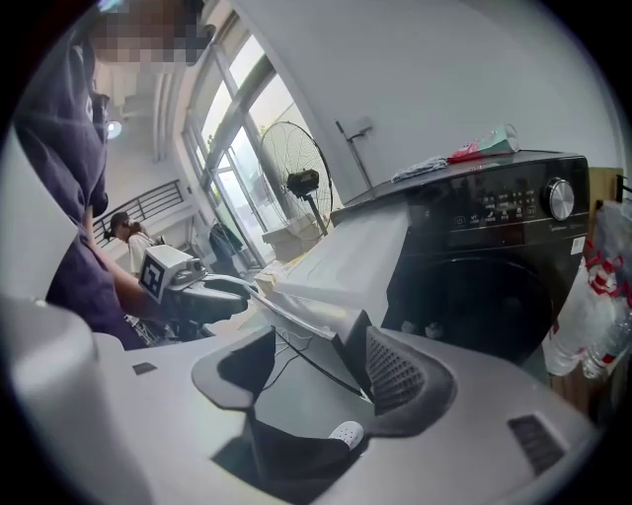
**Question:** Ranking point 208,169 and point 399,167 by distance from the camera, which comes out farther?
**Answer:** point 208,169

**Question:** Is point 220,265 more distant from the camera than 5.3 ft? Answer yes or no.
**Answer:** yes

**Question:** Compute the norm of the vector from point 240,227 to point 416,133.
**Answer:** about 11.2 ft

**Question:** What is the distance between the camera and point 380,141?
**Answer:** about 2.5 ft

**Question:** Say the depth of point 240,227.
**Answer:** about 10.2 ft

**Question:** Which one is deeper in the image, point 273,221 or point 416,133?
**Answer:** point 273,221

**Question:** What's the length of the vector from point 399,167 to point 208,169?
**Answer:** about 12.4 ft

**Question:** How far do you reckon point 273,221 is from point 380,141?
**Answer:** about 6.7 ft

